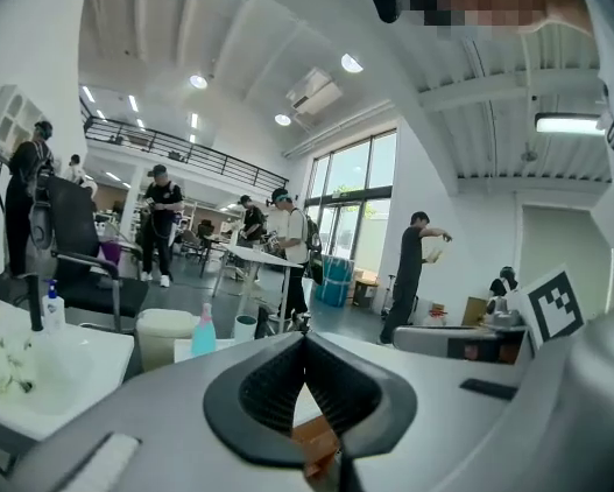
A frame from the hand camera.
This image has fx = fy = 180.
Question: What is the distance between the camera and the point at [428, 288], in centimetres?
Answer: That's 262.7 centimetres.

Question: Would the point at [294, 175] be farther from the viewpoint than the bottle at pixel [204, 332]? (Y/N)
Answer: Y.

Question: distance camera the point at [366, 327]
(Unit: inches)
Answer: Roughly 92.5 inches.

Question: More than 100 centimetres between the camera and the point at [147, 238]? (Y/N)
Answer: Y.

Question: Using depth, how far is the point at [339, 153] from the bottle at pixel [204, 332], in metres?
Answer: The distance is about 5.960 metres.

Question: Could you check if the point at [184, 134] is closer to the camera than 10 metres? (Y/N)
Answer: Y.

